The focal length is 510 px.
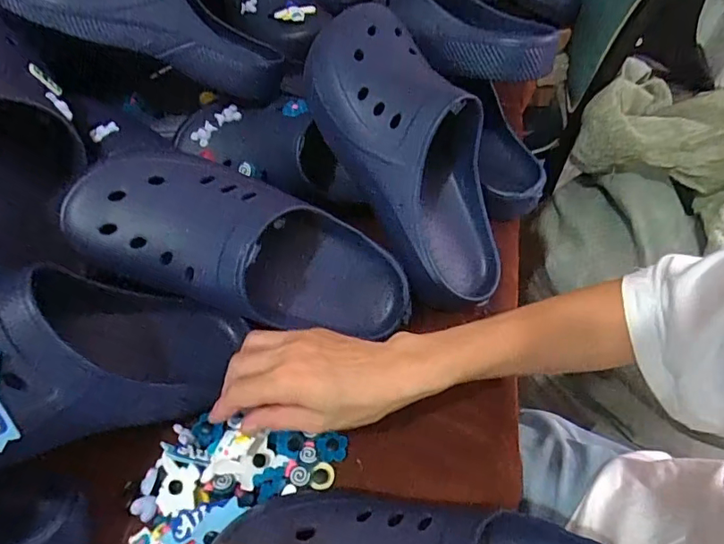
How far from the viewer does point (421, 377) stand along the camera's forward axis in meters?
0.35

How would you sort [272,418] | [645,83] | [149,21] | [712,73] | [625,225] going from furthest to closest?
1. [712,73]
2. [645,83]
3. [625,225]
4. [149,21]
5. [272,418]

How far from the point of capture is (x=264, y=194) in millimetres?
400

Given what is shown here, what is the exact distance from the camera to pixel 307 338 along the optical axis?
0.36 meters

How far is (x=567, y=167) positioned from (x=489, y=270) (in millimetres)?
536

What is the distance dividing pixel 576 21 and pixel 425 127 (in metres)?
0.67

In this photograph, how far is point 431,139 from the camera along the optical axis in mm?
429

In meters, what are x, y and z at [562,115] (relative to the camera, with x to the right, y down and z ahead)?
(0.375, -0.292, 0.949)

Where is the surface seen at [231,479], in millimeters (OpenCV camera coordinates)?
(-98, 156, 382)

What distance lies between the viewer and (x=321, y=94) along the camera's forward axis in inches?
18.35

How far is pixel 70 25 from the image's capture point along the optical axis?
17.90 inches

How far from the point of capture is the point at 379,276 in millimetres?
454

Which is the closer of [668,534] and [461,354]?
[461,354]

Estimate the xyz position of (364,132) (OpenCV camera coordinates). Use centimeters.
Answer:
(0.2, -12.4, 45.2)

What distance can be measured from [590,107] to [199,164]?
2.337 feet

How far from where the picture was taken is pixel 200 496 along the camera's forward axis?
37.3 centimetres

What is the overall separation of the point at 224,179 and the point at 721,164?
0.67 m

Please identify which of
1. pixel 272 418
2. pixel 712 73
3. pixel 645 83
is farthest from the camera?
pixel 712 73

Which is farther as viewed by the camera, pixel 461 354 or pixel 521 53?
pixel 521 53

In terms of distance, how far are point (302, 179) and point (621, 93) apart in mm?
657

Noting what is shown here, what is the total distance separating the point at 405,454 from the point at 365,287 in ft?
0.48

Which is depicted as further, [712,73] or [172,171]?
[712,73]

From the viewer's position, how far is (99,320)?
401 mm
